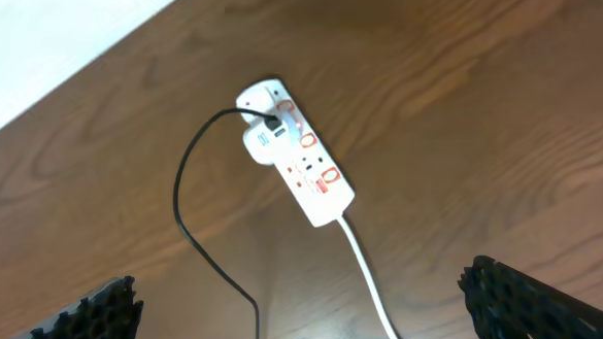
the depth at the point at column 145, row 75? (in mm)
507

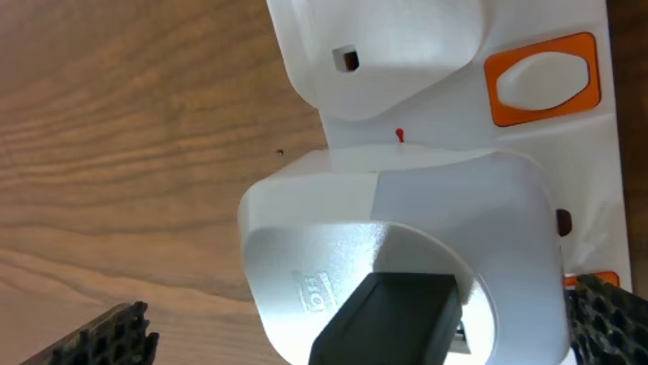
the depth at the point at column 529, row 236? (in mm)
67

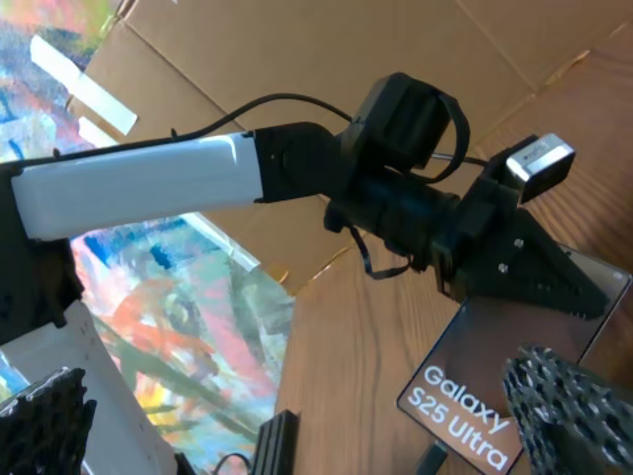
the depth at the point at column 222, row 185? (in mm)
314

